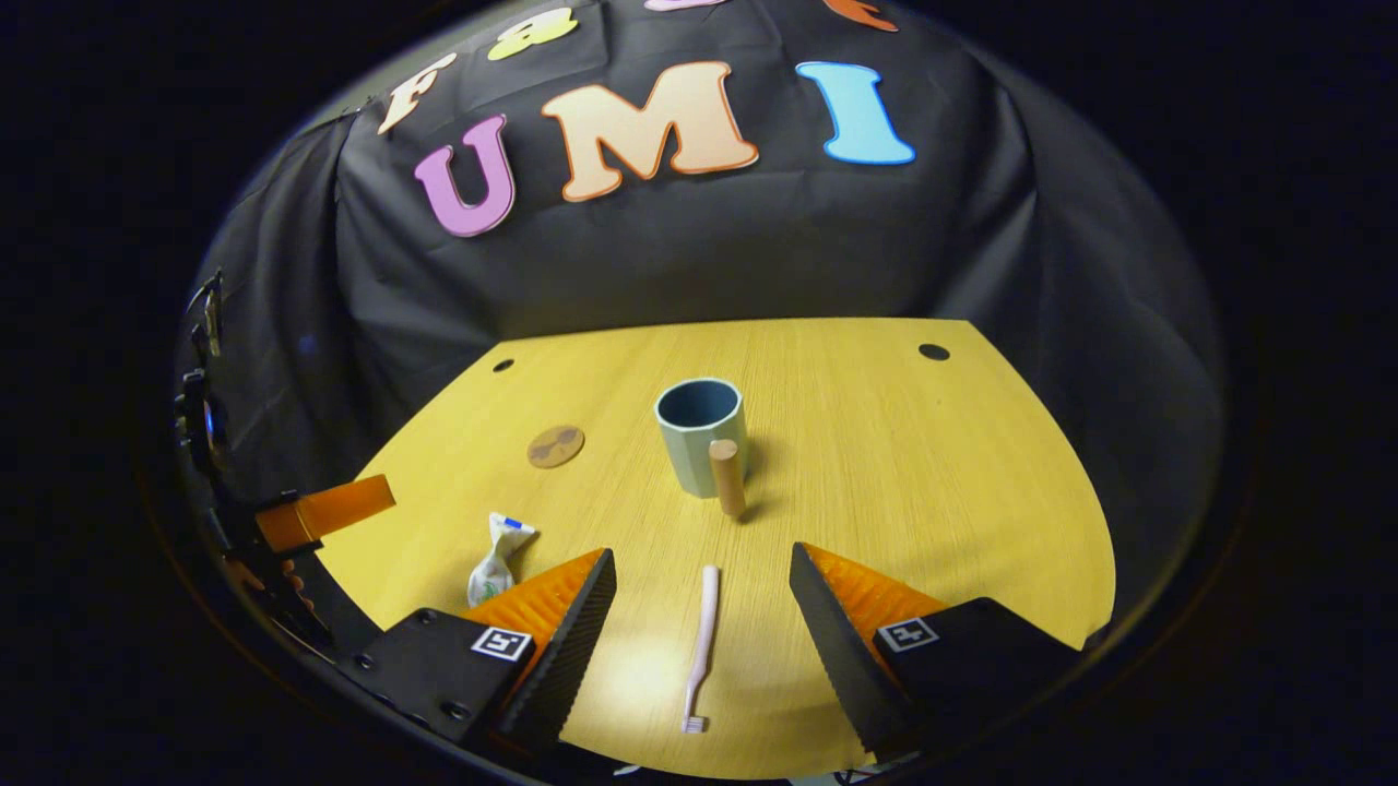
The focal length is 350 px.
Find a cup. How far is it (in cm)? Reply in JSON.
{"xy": [701, 436], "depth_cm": 27.6}
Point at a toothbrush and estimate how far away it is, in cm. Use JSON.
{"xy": [701, 647], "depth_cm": 19.3}
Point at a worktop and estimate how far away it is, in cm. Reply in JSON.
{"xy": [927, 491], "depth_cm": 27.0}
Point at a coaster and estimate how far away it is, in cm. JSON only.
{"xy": [556, 444], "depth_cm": 43.2}
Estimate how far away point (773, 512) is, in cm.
29.8
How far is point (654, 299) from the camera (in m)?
0.673
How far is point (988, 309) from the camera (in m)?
0.525
